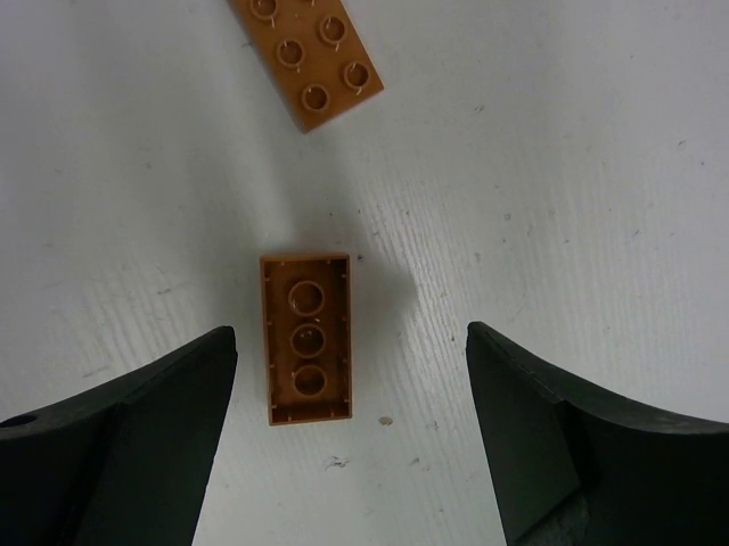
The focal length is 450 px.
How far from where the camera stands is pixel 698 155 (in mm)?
193

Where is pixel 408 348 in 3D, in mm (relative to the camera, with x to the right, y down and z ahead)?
(17, 30, 186)

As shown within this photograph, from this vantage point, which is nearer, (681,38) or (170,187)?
(170,187)

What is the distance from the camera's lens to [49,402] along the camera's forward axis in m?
0.164

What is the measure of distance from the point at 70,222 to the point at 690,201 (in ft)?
0.820

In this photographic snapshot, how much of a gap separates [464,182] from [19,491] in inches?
6.25

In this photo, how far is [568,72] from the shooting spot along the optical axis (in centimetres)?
17.6

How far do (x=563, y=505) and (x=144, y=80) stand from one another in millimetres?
168

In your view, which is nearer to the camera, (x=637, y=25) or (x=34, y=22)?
(x=34, y=22)

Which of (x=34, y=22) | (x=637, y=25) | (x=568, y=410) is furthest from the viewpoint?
(x=637, y=25)

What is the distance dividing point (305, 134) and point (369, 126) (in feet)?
0.078

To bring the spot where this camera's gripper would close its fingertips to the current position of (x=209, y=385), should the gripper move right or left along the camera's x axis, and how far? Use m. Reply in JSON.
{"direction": "left", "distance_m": 0.038}

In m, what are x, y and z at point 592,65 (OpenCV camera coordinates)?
(0.090, -0.084, 0.177)

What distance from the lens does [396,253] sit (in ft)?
0.581

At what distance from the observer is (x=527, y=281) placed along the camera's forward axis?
190 millimetres

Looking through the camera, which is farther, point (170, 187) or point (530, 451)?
point (170, 187)

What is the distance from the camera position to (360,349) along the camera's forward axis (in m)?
0.182

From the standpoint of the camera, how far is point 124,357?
0.166 meters

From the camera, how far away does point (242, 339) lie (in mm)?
173

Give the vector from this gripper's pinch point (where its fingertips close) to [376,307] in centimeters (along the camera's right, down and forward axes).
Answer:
(0.9, -0.7, 3.1)

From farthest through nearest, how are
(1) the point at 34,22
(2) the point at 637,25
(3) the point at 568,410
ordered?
(2) the point at 637,25, (1) the point at 34,22, (3) the point at 568,410

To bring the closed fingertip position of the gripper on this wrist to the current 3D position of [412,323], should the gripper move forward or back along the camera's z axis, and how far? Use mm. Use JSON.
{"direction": "forward", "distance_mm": 35}

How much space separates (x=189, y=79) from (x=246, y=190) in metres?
0.041

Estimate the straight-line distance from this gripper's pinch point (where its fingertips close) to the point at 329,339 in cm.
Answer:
2.2

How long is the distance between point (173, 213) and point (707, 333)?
9.55 inches

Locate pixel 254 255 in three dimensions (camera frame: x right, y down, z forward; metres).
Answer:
(-0.042, -0.008, 0.167)

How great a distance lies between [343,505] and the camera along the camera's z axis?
7.67 inches
